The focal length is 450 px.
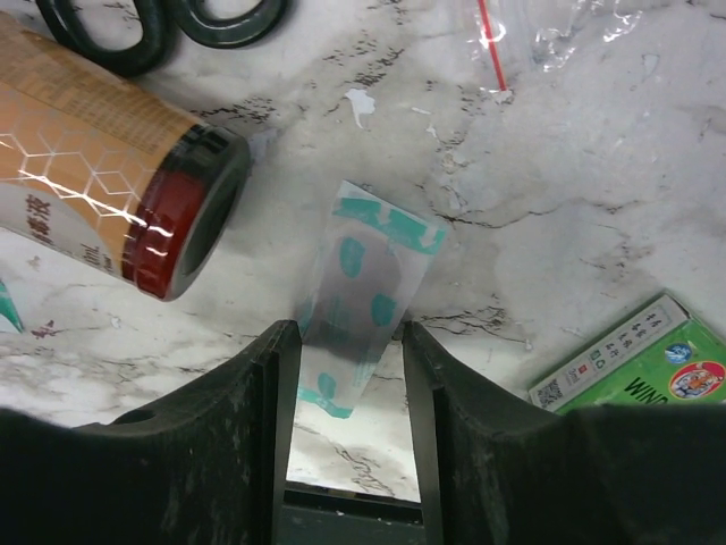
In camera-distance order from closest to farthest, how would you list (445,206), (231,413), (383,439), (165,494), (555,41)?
(165,494), (231,413), (555,41), (445,206), (383,439)

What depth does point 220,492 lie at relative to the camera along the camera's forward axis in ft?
0.238

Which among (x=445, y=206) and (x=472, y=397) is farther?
(x=445, y=206)

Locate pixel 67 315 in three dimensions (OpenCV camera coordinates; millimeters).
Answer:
(-114, 15, 168)

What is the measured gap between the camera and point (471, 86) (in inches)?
4.28

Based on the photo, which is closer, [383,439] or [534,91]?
[534,91]

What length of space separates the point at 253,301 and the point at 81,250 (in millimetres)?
65

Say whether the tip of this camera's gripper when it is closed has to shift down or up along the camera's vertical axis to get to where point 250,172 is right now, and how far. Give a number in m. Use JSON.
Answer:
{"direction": "up", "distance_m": 0.049}

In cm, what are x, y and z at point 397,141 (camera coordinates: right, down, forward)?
(0.8, -3.6, 11.8)

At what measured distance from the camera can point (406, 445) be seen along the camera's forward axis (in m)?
0.188

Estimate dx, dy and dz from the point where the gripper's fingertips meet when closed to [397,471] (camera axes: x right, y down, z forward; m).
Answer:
(0.020, 0.068, 0.049)

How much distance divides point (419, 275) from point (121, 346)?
0.399 ft

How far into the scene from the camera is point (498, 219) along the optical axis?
12.7cm

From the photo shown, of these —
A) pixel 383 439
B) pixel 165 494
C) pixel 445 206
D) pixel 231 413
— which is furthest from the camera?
pixel 383 439

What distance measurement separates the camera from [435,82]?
0.358 feet

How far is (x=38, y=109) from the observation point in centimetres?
8.6

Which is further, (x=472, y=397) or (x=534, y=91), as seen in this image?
(x=534, y=91)

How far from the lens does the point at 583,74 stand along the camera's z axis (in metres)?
0.104

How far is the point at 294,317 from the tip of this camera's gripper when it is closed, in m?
0.021

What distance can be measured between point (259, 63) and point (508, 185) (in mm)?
73

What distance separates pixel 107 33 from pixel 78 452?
0.365 ft

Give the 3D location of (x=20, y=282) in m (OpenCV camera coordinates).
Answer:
(-0.127, 0.002, 0.161)

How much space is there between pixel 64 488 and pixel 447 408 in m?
0.056

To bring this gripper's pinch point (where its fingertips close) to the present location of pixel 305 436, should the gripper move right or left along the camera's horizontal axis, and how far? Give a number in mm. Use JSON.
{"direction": "left", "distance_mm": 21}

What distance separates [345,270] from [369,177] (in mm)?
32

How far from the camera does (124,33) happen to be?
0.111m

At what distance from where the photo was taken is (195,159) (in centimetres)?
9.3
